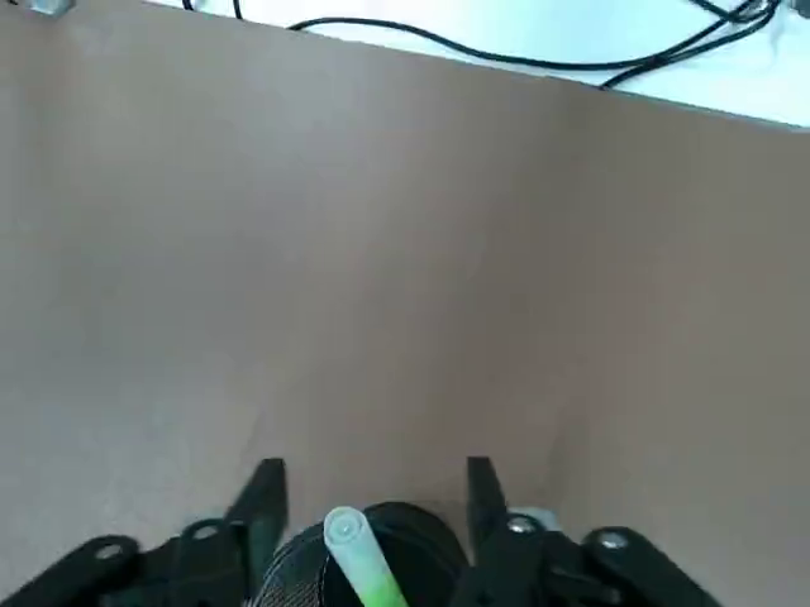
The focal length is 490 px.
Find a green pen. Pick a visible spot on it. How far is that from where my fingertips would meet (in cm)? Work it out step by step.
Where the fingertips would meet: pixel (379, 477), depth ≈ 15.6 cm
Green pen: pixel (358, 562), depth ≈ 16.9 cm
Ahead = object depth - fingertip depth = 16.9 - 15.6 = 1.3 cm
Right of the fingertips ≈ -0.8 cm
Down from the fingertips ≈ 3.4 cm
Total distance = √(ahead² + right² + down²) = √(1.3² + (-0.8)² + 3.4²) = 3.7 cm
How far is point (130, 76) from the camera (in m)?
0.394
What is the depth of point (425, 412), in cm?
28.5
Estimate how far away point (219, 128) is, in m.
0.367
